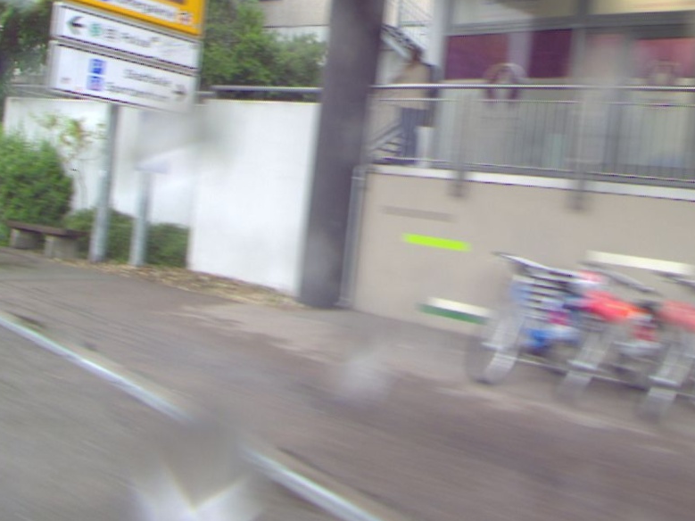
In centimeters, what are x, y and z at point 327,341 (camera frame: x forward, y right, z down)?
(942, -20, 82)

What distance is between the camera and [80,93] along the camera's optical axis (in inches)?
498

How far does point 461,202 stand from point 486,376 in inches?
114

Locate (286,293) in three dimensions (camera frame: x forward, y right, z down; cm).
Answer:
(1241, -83, 44)

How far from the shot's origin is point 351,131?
37.6ft

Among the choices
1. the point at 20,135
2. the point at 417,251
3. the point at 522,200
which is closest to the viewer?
the point at 522,200

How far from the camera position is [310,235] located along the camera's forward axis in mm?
11749

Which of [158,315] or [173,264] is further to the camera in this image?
[173,264]

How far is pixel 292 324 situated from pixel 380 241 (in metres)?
1.83

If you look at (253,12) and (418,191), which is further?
(253,12)

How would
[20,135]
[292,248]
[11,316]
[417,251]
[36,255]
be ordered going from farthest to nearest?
[20,135] > [36,255] > [292,248] > [417,251] > [11,316]

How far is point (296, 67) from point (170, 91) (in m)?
10.8

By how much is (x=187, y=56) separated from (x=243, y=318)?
524 cm

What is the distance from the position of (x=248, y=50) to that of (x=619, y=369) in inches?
705

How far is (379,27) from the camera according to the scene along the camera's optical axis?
1158 centimetres

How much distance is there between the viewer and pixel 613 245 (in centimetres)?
914

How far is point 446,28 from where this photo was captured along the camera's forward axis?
13.6 metres

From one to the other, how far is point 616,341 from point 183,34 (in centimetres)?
888

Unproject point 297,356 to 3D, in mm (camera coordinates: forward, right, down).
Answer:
(8353, -456, 866)

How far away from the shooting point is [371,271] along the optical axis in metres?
11.5

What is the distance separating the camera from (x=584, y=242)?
937cm

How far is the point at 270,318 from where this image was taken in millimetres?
10489

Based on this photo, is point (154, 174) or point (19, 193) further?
point (19, 193)
